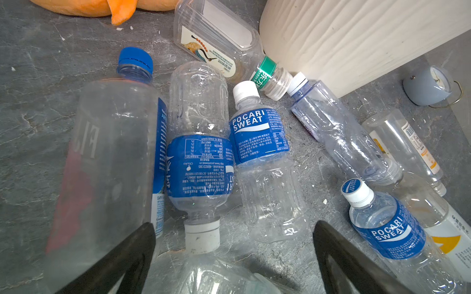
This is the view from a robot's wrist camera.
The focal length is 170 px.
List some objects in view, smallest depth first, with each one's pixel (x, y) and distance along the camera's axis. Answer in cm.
- clear plastic bottle: [106, 193], 11.0 cm
- clear plastic bottle: [200, 176], 13.1 cm
- clear plastic bottle: [274, 205], 15.2 cm
- clear plastic bottle: [205, 273], 16.6 cm
- clear plastic bottle: [209, 31], 19.2 cm
- clear plastic bottle: [398, 238], 19.3 cm
- white ribbed bin: [346, 45], 19.8 cm
- clear plastic bottle: [323, 114], 23.1 cm
- clear plastic bottle: [396, 138], 26.8 cm

